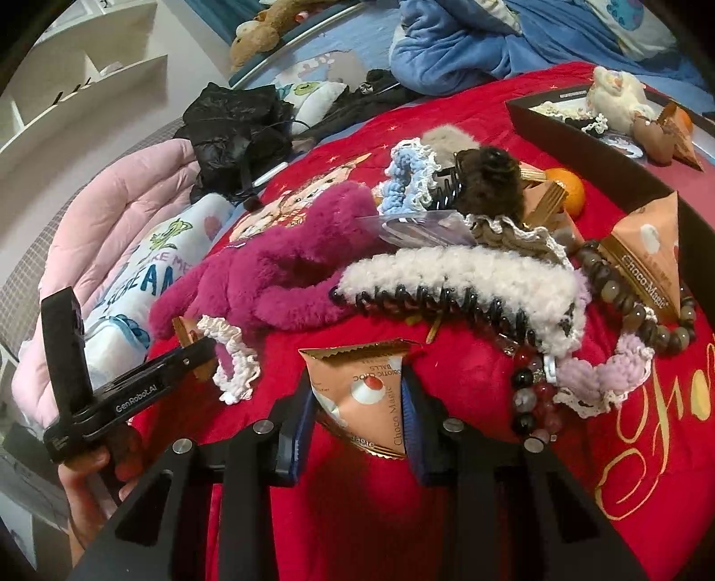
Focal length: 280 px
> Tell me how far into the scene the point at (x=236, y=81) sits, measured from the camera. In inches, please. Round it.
Roughly 37 in.
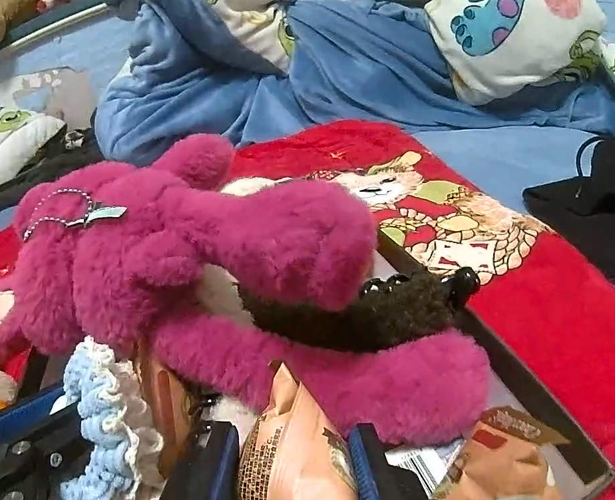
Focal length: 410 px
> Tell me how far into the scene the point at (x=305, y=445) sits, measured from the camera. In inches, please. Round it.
Roughly 4 in.
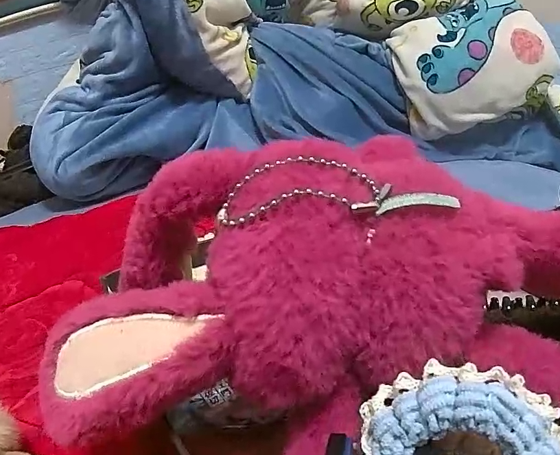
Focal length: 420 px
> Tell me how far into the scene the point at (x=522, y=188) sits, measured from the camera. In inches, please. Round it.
Roughly 22 in.
